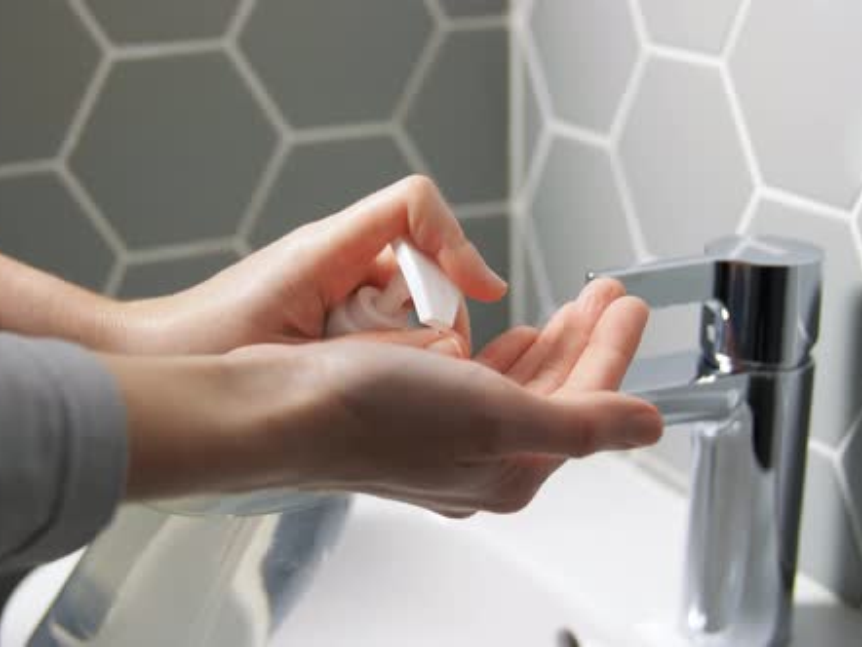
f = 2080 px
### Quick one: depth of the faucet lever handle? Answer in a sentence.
It's 86.2 cm away.

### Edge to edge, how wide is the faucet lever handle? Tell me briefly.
About 5.1 cm.

